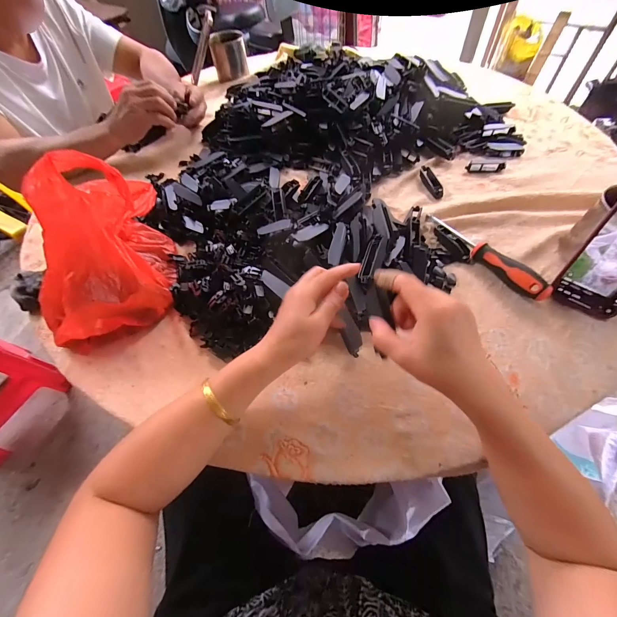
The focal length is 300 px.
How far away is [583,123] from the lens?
22.96 inches

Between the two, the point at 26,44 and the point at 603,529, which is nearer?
the point at 603,529

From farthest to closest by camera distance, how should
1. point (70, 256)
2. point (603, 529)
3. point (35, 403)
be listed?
point (35, 403), point (70, 256), point (603, 529)

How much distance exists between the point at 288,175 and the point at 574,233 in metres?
0.46

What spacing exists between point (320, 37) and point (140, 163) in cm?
190.9

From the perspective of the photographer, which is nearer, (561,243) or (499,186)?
(561,243)

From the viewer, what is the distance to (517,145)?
1.794 feet

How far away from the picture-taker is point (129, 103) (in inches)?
21.58

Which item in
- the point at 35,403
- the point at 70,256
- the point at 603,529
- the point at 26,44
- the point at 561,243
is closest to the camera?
the point at 603,529

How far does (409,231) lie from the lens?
41.6 cm

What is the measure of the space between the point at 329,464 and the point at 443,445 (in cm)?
12.1

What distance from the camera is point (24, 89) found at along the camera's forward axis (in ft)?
2.21

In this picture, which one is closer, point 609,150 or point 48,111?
point 609,150

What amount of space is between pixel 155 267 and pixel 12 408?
1019mm

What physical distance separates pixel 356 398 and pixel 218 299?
215 mm

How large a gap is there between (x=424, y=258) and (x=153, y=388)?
37.9 centimetres

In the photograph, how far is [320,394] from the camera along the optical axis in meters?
0.35

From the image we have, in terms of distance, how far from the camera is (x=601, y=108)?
1299mm

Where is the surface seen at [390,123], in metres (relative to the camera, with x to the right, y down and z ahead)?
(0.150, -0.338, 0.540)

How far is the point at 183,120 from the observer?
0.62 meters

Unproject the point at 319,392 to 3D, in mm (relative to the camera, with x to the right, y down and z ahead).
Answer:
(13, 99, 347)

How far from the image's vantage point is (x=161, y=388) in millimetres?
356

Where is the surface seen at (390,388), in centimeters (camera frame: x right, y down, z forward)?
(9.5, 9.4, 34.3)
